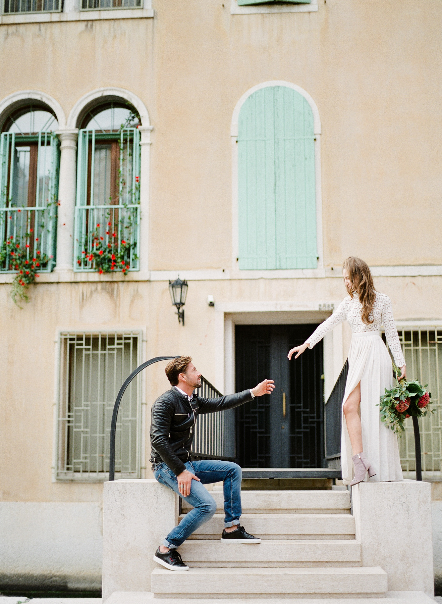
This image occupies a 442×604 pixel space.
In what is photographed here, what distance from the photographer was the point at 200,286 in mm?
8734

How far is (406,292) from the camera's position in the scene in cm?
849

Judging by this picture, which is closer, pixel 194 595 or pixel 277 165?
pixel 194 595

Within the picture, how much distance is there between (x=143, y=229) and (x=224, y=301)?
4.86ft

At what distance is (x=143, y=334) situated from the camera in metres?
8.67

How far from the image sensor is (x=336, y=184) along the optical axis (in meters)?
8.78

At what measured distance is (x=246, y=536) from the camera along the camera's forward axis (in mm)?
5258

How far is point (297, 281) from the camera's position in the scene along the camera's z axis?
8.65 m

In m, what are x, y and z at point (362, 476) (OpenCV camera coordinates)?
(1.14, 1.40, 5.34)

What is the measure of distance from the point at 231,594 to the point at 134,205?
547 centimetres

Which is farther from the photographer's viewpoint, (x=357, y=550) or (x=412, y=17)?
(x=412, y=17)

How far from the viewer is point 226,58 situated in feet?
29.7

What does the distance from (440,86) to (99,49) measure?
4.68 m

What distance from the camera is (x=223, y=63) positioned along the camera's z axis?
905 cm

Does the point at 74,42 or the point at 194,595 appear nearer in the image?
the point at 194,595

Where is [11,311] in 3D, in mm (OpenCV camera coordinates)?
(-2817, 133, 8906)

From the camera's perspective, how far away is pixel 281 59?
356 inches

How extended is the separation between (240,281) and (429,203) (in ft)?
8.71

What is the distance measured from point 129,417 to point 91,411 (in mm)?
524

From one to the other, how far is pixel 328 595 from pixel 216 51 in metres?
7.03

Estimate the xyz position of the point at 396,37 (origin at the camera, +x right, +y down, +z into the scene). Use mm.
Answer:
(2362, -3556, 8906)
